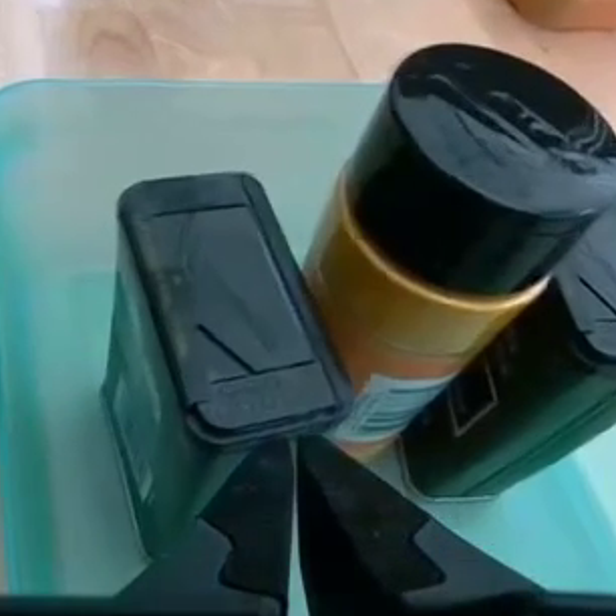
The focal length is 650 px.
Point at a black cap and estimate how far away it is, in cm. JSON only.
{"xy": [466, 204], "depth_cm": 10.4}
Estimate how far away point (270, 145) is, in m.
0.267
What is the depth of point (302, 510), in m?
0.090
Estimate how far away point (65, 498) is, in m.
0.175
